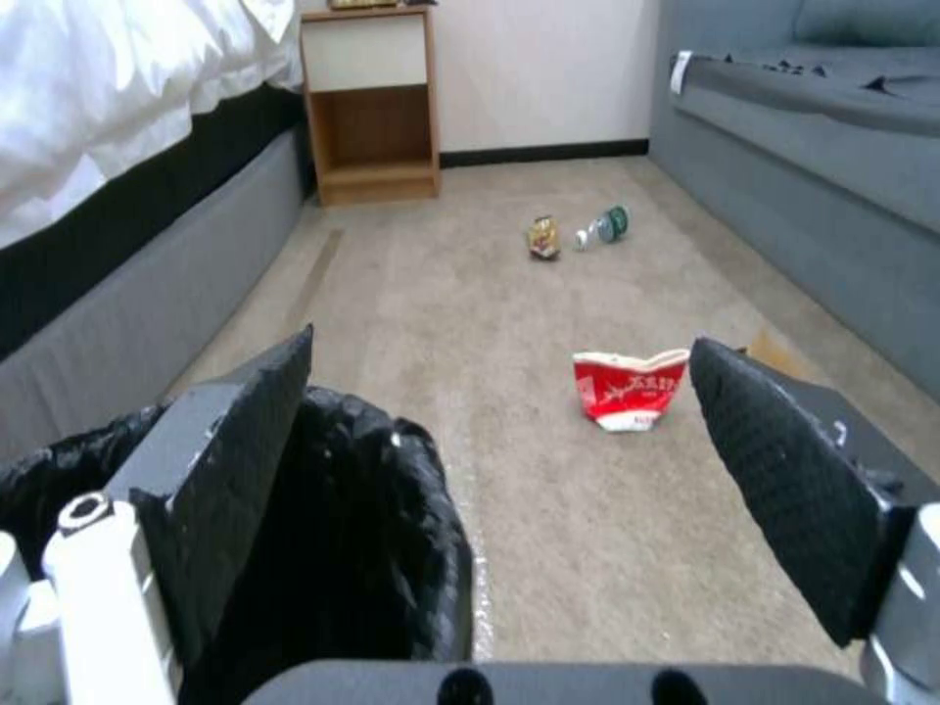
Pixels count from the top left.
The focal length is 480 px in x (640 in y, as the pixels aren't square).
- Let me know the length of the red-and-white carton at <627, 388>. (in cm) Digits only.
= 14.7
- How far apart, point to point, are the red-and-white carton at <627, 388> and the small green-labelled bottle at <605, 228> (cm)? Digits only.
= 59.7
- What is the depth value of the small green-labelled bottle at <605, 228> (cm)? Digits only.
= 121.7
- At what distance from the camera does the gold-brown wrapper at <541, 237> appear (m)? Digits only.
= 1.251
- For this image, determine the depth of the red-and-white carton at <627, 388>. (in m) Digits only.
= 0.701
